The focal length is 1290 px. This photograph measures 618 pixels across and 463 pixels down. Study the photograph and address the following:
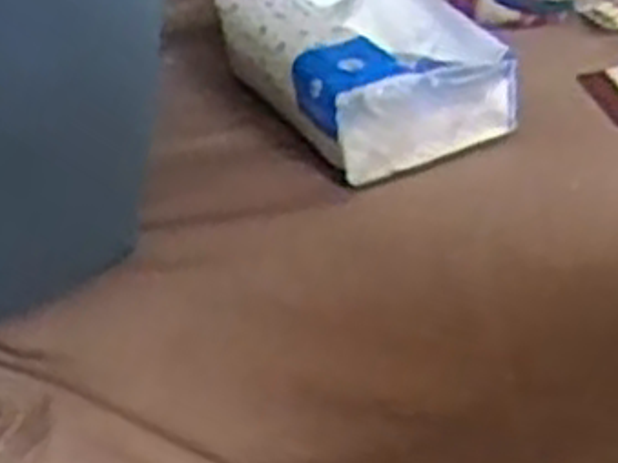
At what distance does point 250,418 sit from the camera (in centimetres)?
54.8

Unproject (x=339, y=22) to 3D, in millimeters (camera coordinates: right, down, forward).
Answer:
(14, -97, 602)

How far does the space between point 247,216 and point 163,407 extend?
9.1 cm

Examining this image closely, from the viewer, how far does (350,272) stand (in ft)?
1.809

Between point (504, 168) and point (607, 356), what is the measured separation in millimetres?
97

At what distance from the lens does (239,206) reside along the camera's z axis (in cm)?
56.9

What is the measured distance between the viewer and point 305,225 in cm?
54.8

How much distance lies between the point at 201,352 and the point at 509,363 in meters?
0.137

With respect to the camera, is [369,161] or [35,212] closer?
[35,212]

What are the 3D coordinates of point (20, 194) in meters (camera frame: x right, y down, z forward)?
(-0.114, -0.015, 0.510)

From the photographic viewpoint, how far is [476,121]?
57.7 cm

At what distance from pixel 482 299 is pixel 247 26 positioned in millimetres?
174

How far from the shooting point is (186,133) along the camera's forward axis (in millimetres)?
626

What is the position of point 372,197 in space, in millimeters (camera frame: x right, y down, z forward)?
(28, -15, 565)

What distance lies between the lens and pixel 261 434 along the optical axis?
1.796 feet

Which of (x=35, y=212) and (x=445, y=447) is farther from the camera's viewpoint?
(x=445, y=447)

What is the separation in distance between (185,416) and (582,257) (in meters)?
0.188

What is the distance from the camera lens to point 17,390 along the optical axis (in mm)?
526

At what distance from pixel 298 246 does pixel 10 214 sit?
12.0cm

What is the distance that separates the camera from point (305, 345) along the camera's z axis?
0.552 meters
